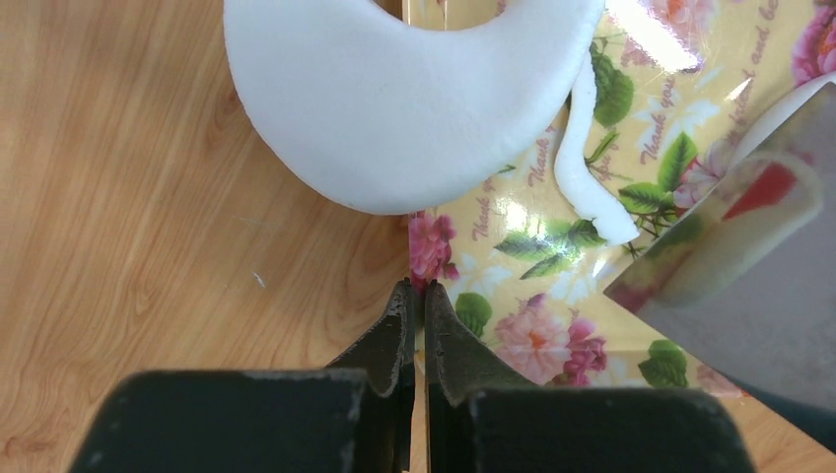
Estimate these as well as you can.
Operator: What is the separation between the fingertips and the white dough @ (395, 108)?
A) 2.7 inches
B) 1.0 inches
C) 1.6 inches
Robot: A
Operator: Align with the floral tray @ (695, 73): left or right?
A) left
B) right
Robot: B
Operator: How far away along the pointing direction is the floral tray from the gripper fingertips?
A) 1.0 inches
B) 1.5 inches
Robot: B
